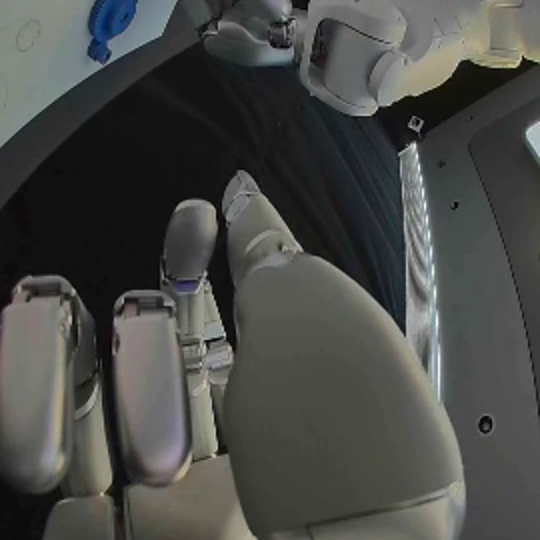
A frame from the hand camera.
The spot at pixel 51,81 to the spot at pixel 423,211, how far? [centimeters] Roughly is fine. 263
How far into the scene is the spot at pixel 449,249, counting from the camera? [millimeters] 1795
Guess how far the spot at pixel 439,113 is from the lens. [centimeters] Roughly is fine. 263
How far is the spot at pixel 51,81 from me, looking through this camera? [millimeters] 187
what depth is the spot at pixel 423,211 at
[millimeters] 2245
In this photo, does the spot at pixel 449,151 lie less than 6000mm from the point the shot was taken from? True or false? True.
